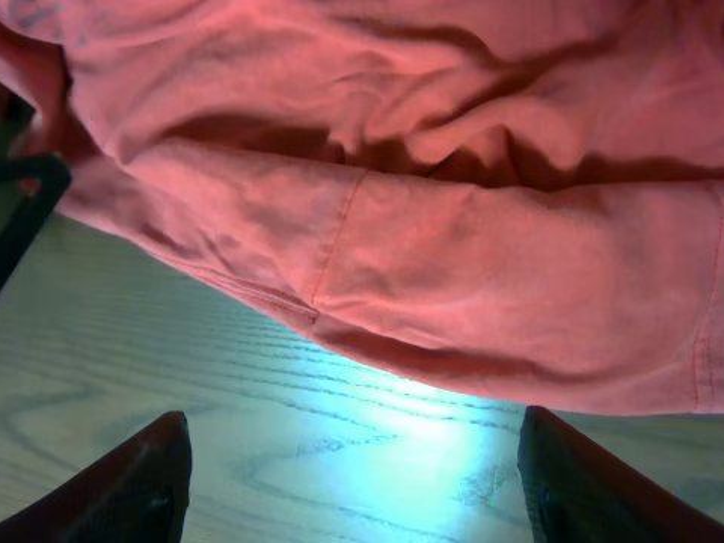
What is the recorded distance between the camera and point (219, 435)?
295mm

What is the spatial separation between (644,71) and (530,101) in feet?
0.134

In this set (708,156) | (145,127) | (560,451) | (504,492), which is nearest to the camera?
(560,451)

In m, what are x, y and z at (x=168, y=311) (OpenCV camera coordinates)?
(-0.111, 0.023, 0.277)

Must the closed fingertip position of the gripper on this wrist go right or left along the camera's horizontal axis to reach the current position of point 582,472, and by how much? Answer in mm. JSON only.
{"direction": "right", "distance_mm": 34}

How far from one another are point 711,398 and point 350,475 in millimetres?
181

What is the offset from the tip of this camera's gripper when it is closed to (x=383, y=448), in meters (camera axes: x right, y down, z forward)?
(0.014, 0.062, 0.173)

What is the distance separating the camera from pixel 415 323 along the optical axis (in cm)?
21.9

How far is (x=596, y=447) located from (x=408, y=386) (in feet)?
0.589

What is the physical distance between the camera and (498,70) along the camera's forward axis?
0.190m

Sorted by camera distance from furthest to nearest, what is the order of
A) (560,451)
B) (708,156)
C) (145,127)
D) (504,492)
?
1. (504,492)
2. (145,127)
3. (708,156)
4. (560,451)

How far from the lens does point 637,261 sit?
0.185 meters

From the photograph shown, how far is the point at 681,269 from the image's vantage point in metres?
0.185

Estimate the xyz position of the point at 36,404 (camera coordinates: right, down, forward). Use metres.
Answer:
(-0.225, 0.092, 0.330)

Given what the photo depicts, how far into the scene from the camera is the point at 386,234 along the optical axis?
20.9 cm

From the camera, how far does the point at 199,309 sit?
0.889 feet

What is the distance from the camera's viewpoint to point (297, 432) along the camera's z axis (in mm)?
280

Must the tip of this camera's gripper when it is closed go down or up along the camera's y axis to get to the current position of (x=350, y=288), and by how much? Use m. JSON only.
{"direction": "up", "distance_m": 0.027}

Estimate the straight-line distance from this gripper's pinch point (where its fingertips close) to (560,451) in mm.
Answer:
38

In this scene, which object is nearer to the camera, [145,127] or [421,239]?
[421,239]

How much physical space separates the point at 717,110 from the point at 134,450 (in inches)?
8.48

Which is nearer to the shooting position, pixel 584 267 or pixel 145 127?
pixel 584 267

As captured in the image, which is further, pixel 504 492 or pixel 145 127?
pixel 504 492

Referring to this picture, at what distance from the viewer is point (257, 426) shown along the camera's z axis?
0.938 feet

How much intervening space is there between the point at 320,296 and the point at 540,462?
150mm

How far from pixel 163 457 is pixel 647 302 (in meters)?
0.181

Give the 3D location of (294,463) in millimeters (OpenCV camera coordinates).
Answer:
(-40, 113, 288)
